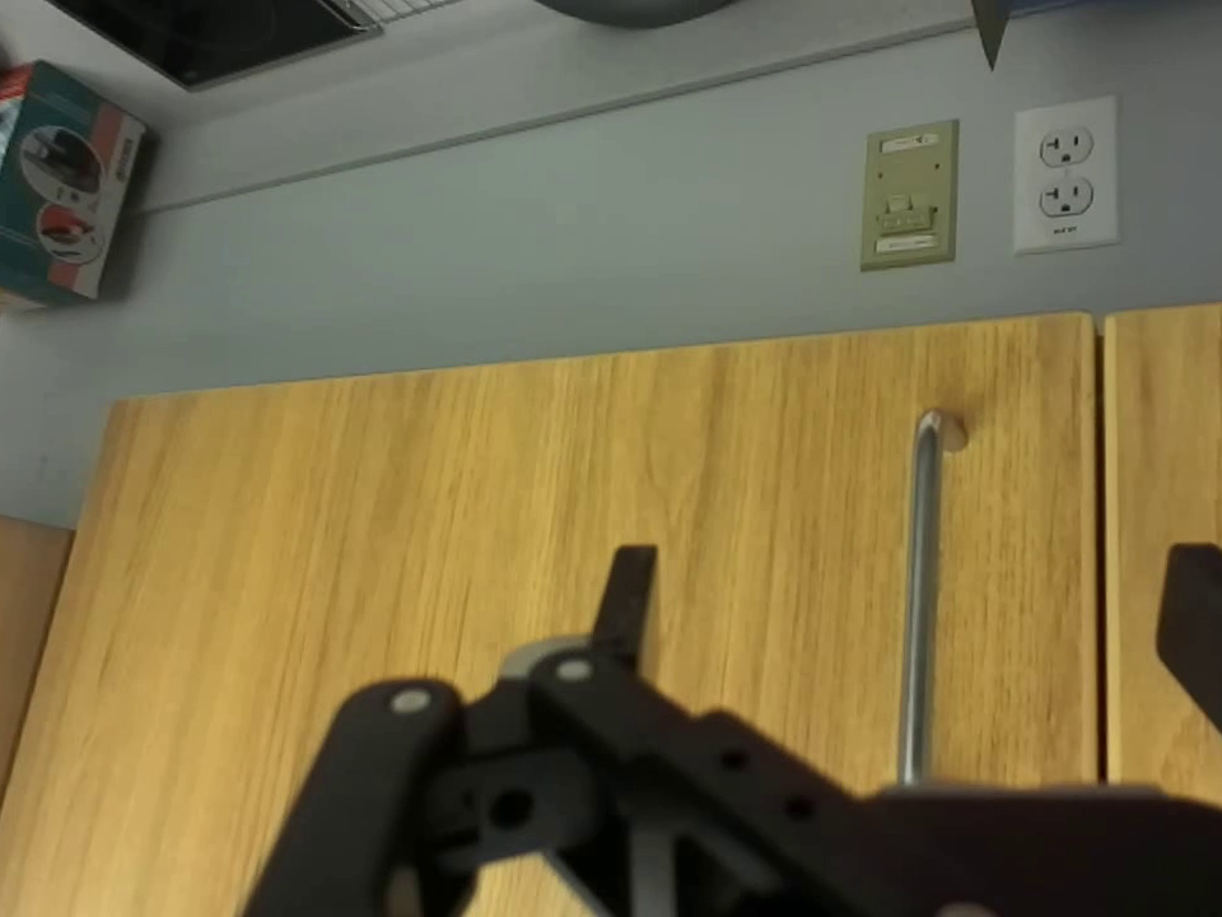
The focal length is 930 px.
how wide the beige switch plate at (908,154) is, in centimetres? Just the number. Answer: 6.9
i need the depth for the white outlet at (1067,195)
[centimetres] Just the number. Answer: 64.4
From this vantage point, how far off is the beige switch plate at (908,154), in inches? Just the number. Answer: 27.8
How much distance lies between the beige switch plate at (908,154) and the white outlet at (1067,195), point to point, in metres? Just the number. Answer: 0.125
